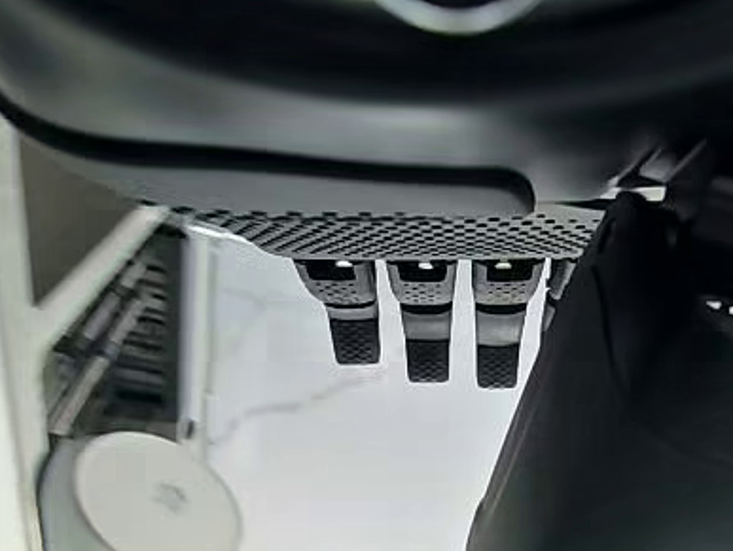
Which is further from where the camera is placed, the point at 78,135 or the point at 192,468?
the point at 192,468

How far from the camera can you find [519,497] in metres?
0.077

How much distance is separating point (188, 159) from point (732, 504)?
0.075 meters

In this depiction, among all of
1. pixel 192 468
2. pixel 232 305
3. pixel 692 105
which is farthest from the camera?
pixel 232 305

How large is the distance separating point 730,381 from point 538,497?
3.1cm

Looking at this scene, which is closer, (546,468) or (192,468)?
(546,468)

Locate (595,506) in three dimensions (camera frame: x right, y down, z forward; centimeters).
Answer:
(2.9, 2.9, 6.6)

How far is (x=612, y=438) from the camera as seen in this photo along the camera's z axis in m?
0.063

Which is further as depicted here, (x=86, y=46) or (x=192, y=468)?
(x=192, y=468)

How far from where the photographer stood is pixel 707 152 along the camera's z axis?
0.187 feet

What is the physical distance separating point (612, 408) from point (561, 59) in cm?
3.8

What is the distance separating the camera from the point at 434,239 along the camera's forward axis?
0.098 meters

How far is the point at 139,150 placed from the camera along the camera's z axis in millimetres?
73

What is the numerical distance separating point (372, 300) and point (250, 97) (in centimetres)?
7.9

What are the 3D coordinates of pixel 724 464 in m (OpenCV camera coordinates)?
(0.040, 0.021, 0.057)

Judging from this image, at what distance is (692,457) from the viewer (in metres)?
0.059

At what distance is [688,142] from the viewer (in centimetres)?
5.8

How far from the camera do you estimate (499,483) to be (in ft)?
0.278

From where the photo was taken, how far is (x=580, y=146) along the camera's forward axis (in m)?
0.061

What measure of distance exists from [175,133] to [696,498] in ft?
0.237

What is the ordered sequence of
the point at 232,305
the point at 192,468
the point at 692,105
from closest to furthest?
1. the point at 692,105
2. the point at 192,468
3. the point at 232,305

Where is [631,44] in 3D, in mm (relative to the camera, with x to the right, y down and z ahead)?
(24, -21, 52)
